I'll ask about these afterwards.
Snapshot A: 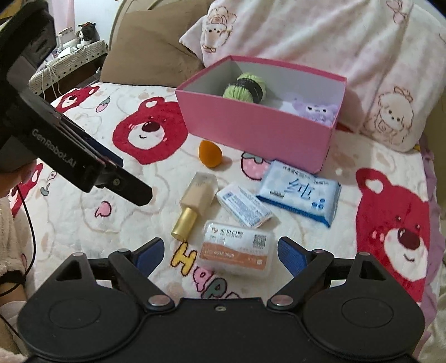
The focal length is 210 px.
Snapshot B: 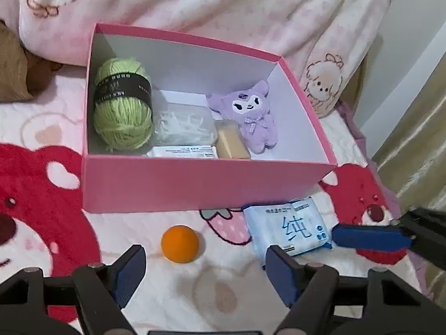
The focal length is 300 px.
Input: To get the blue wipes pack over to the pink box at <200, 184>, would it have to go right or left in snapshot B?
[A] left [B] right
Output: A
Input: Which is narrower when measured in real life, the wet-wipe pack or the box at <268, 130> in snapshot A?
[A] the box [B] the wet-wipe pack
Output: B
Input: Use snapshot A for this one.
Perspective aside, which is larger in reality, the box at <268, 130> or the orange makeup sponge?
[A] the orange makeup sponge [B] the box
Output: B
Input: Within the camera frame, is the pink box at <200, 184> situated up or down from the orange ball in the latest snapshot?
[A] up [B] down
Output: A
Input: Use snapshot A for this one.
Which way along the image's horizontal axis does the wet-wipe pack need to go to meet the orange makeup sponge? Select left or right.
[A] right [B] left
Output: B
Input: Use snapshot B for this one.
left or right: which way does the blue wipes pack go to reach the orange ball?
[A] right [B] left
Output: B
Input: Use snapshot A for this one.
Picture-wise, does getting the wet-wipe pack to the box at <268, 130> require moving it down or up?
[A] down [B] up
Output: B
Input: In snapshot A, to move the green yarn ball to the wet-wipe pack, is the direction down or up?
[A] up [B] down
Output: B
